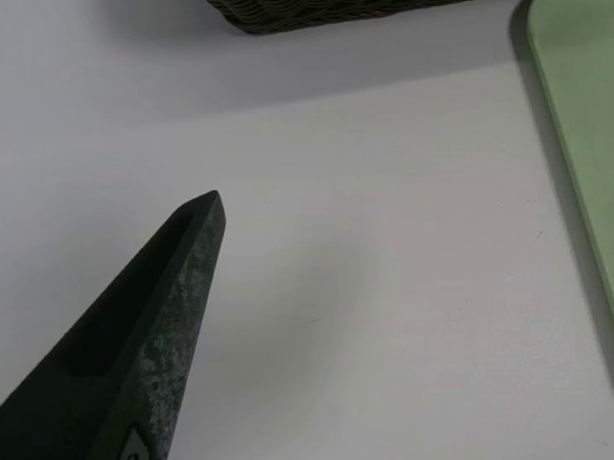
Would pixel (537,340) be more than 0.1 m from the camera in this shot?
Yes
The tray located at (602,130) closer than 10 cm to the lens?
No
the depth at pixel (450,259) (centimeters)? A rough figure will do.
28
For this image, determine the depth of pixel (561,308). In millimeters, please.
258
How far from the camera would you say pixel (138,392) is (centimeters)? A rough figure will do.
8
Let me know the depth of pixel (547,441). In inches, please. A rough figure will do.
9
